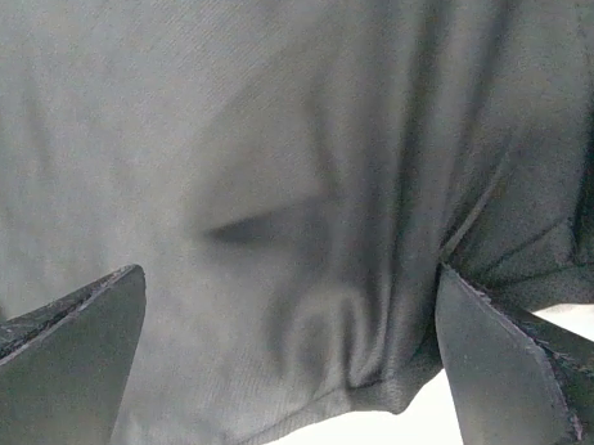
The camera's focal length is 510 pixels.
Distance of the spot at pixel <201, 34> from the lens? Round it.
0.14 m
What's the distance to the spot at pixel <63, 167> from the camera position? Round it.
0.18 m
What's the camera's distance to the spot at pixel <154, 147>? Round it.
0.16 m
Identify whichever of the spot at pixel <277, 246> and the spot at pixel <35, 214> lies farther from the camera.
The spot at pixel <35, 214>
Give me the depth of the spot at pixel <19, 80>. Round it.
0.17 m
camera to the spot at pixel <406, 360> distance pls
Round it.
0.17 m
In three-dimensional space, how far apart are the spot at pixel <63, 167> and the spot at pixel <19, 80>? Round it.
0.03 m
